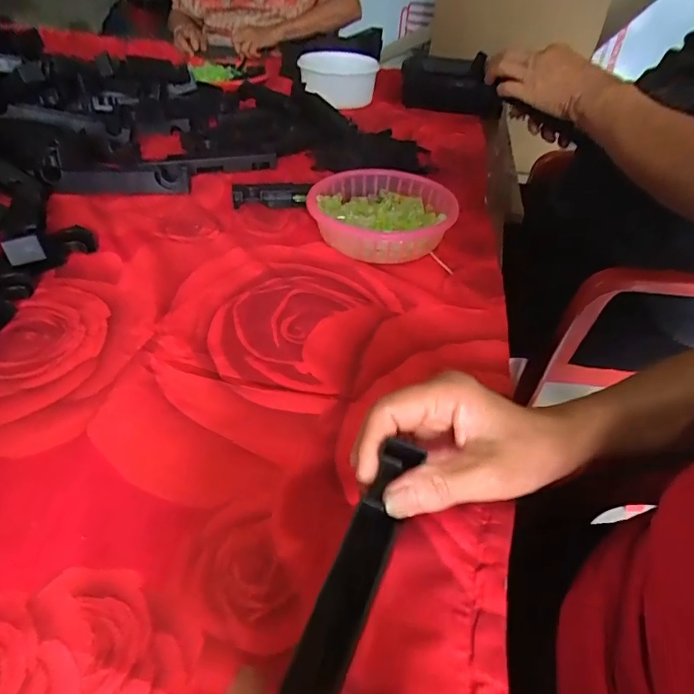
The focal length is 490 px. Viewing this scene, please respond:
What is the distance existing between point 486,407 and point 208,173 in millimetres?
571

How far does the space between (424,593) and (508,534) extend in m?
0.068

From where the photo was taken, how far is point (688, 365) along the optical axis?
356mm

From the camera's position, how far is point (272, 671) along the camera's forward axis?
0.246 m

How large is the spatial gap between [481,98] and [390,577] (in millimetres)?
981

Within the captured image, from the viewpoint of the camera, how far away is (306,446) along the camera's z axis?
0.353 m

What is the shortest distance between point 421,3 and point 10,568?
87.26 inches

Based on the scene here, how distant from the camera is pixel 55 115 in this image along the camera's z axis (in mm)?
711

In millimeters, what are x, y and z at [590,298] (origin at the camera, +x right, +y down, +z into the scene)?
(293, -58, 590)

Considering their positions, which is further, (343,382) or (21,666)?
(343,382)

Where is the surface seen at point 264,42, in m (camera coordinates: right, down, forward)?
(-0.207, -0.764, 1.225)

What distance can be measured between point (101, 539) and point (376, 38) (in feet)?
3.864

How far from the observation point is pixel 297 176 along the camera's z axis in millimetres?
692

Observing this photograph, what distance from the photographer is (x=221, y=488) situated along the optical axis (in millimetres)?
325

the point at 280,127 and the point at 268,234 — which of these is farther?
the point at 280,127

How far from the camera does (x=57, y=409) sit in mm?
370

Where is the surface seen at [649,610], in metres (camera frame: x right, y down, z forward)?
(0.147, 0.129, 0.238)

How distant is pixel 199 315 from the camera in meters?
0.457

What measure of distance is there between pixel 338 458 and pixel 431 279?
0.252m

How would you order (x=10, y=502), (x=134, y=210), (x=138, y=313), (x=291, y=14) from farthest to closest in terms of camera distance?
(x=291, y=14), (x=134, y=210), (x=138, y=313), (x=10, y=502)

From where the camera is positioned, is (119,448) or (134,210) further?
(134,210)

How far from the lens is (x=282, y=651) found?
253mm

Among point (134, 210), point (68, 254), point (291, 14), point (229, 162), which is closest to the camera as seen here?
point (68, 254)
